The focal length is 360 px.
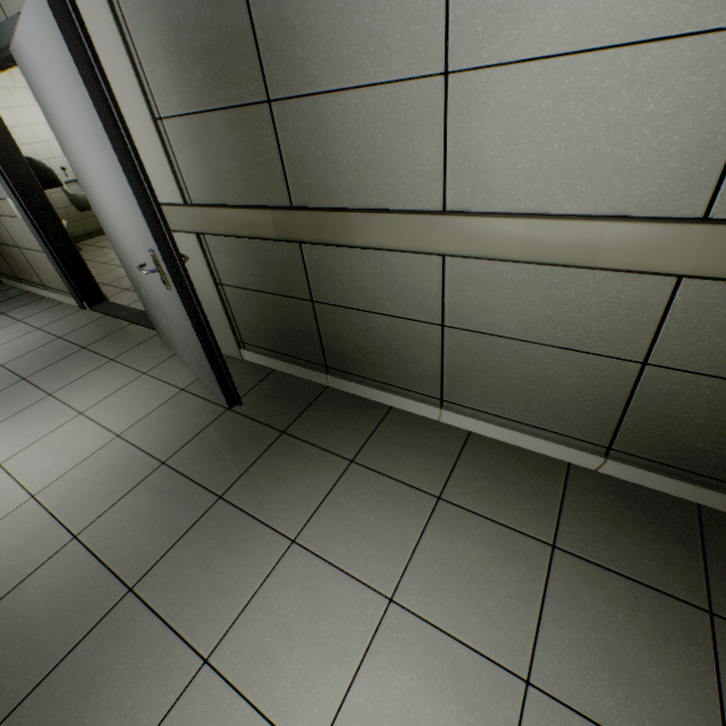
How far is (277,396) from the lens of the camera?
2.51m

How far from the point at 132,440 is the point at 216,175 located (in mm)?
1696

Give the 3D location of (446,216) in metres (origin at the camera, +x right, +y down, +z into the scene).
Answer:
(0.33, -0.58, 1.43)

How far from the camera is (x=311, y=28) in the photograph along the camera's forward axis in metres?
1.35

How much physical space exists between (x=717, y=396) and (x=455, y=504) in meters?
1.09

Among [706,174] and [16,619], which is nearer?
[706,174]

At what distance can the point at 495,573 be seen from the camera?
1451 millimetres

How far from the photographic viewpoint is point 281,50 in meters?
1.45

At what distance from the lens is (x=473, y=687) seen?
1.18 meters

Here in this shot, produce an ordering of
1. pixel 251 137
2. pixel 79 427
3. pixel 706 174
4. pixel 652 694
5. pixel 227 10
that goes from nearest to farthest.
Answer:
1. pixel 706 174
2. pixel 652 694
3. pixel 227 10
4. pixel 251 137
5. pixel 79 427

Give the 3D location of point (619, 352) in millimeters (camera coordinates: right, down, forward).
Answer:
(1008, -42, 1424)

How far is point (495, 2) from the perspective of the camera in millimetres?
1062

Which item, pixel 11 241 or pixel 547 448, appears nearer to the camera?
pixel 547 448

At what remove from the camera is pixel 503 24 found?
42.4 inches

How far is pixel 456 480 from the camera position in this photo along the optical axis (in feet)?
5.95

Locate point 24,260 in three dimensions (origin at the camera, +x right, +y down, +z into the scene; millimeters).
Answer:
(-4107, -1245, 4402)

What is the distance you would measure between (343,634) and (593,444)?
1.37 metres

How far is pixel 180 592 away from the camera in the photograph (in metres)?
1.53

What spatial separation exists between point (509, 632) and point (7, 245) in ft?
20.5

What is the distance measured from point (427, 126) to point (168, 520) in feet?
6.91

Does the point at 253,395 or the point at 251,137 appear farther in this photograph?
the point at 253,395

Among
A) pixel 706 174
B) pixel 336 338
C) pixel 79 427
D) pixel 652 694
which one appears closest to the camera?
pixel 706 174

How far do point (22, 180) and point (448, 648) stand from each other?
4.93 meters
